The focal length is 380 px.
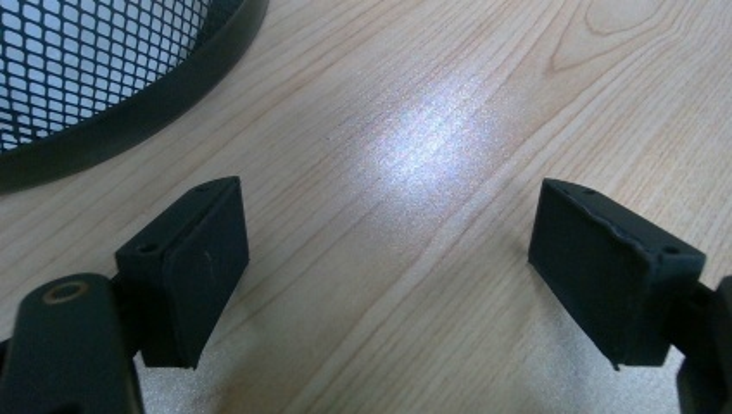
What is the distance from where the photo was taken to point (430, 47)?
0.143 m

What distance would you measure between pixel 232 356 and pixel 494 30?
0.486ft

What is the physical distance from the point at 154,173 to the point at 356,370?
0.085 metres

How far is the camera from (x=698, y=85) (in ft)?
0.455

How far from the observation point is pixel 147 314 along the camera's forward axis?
0.066 meters

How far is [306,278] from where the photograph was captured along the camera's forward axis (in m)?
0.103

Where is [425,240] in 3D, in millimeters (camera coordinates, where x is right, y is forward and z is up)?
(18, 108, -10)

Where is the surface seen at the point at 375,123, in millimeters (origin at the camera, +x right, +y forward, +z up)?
(4, 126, 28)

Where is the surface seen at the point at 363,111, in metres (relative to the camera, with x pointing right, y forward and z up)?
(0.000, 0.129, 0.033)

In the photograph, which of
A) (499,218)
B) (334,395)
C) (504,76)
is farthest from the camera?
(504,76)

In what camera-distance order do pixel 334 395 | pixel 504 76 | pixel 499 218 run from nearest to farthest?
pixel 334 395 → pixel 499 218 → pixel 504 76

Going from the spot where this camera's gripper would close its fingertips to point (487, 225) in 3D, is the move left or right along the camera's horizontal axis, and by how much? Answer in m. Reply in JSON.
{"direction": "right", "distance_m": 0.026}

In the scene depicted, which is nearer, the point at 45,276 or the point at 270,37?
the point at 45,276

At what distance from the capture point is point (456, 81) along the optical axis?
0.135 meters

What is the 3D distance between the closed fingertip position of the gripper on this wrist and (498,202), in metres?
0.031

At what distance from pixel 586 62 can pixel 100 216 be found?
175 mm

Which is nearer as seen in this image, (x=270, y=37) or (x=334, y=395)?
(x=334, y=395)

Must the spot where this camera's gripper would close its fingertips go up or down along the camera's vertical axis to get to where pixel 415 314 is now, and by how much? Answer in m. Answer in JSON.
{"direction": "down", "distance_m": 0.022}

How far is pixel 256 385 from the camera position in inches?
3.58

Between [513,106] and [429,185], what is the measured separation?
46mm

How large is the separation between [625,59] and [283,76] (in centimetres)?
13.1

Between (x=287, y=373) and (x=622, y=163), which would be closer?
(x=287, y=373)

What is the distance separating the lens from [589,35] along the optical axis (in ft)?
0.488

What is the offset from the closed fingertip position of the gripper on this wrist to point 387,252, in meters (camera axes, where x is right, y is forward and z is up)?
(-0.004, -0.006, -0.007)

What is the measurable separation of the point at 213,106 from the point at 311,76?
0.036 meters

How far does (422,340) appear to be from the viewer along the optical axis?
9.7 centimetres

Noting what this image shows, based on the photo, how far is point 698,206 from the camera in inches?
4.59
